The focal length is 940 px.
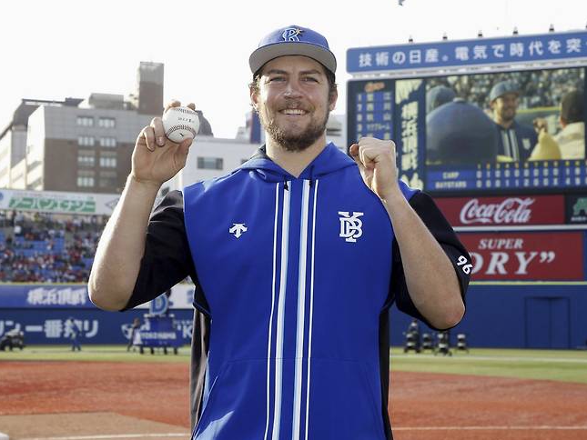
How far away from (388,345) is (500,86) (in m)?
32.5

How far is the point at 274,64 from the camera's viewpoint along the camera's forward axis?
3.18 metres

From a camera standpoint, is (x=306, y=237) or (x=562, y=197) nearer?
(x=306, y=237)

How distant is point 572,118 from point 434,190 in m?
5.44

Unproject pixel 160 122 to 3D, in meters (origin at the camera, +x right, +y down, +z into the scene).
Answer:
(-0.43, -0.32, 3.07)

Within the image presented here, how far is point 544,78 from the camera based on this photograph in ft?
111

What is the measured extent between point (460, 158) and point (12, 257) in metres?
26.1

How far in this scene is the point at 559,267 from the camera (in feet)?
119

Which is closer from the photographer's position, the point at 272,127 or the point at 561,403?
the point at 272,127

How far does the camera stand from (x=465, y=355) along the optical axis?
3194 cm

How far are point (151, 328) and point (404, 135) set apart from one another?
11.4 meters

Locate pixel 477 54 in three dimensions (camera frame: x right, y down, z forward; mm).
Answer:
(6946, -6275, 35391)

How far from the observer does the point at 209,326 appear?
307cm

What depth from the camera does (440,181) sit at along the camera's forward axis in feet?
112

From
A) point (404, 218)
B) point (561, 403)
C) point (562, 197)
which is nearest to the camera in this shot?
point (404, 218)

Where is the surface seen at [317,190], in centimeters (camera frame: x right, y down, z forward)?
(8, -10, 308)

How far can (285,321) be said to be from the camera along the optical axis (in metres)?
2.90

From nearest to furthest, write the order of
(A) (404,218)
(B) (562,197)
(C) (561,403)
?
(A) (404,218)
(C) (561,403)
(B) (562,197)

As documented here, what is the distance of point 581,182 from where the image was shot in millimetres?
32743

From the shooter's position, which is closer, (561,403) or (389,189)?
(389,189)

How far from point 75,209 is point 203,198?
51069 millimetres

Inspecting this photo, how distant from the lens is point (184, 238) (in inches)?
124

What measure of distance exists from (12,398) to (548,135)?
2274 cm
